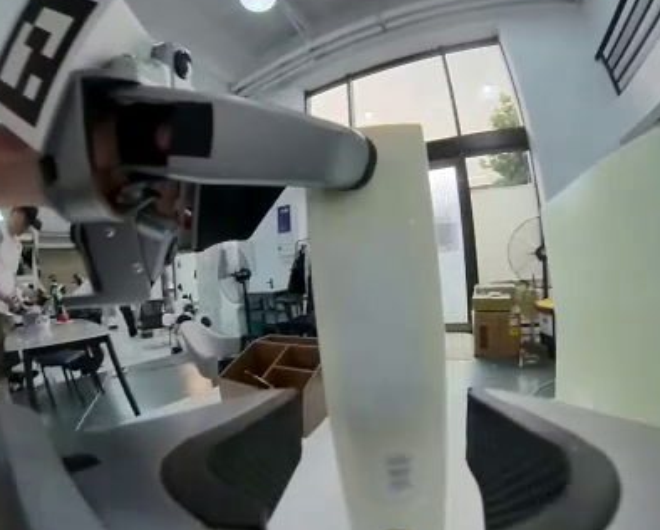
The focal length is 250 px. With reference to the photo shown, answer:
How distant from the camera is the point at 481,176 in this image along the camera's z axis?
286.3 centimetres

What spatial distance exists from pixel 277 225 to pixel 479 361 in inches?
142.47

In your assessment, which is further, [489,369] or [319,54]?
[319,54]

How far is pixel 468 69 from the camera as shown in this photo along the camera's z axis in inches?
112.17

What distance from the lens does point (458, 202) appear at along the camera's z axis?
3035 millimetres

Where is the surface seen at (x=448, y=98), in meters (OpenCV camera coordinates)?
(1.653, -2.492, 3.035)

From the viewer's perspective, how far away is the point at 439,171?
3166 millimetres

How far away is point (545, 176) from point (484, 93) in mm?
1581

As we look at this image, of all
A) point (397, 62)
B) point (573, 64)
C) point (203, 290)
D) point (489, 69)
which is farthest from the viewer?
point (203, 290)

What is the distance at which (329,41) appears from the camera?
3.38 m

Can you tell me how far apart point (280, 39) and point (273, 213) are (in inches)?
143.03

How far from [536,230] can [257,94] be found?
5.61 meters

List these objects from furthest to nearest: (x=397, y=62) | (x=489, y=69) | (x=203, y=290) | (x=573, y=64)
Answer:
(x=203, y=290)
(x=397, y=62)
(x=489, y=69)
(x=573, y=64)

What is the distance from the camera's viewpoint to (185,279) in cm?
644.8

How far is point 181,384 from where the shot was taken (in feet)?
8.64

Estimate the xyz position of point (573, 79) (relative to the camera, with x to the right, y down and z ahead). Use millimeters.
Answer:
(2981, -2433, 1828)

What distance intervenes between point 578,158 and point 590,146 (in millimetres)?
237

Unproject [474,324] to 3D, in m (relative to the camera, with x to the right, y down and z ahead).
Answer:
(1.433, 0.611, 2.218)

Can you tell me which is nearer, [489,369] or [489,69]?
[489,369]

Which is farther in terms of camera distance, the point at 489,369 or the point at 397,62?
the point at 397,62

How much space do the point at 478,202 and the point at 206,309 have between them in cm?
495.1

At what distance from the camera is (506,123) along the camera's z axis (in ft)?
8.57

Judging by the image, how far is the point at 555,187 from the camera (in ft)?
7.03
